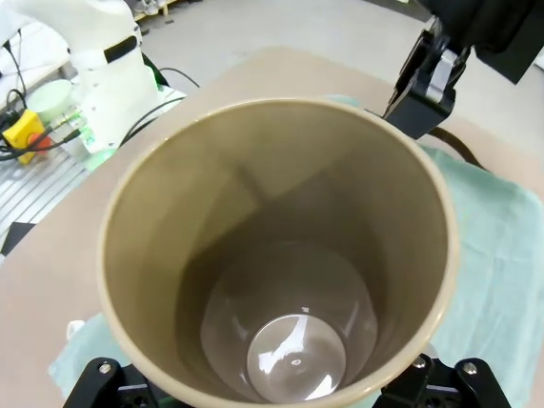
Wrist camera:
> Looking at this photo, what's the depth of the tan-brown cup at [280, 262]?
about 6.2 in
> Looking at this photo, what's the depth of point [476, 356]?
about 9.0 in
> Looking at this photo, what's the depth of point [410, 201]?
about 3.8 in
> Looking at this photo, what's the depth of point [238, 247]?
about 5.8 in
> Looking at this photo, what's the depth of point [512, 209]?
about 12.3 in
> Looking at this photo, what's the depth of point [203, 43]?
about 88.8 in
